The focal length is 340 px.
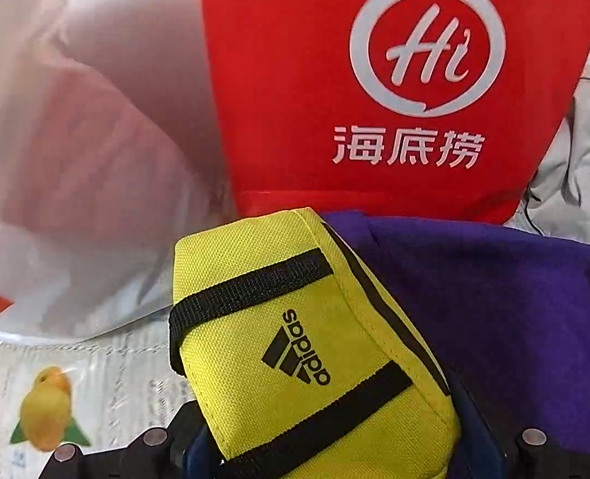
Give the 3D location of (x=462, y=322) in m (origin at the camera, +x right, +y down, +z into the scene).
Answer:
(0.114, 0.056, 0.206)

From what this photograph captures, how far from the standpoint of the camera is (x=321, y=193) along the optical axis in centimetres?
22.5

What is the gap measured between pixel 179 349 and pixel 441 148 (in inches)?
7.22

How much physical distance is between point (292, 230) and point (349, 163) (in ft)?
0.34

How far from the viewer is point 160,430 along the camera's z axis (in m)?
0.08

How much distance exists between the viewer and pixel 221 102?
17.5cm

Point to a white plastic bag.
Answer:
(48, 148)

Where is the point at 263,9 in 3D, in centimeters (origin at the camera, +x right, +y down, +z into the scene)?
(-1.9, -11.0, 13.3)

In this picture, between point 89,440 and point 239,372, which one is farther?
point 89,440

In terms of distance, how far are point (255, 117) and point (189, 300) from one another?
12.2cm

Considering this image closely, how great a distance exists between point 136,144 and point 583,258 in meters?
0.34

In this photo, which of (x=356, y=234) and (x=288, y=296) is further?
(x=356, y=234)

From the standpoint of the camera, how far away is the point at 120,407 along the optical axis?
178 mm

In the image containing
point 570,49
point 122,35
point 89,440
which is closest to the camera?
point 570,49

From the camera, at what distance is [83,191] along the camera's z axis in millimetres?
135

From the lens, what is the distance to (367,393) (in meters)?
0.09

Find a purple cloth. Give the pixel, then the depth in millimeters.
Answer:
[526, 318], 204 millimeters

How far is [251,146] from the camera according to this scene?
7.78 inches

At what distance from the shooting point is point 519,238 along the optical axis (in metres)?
0.22
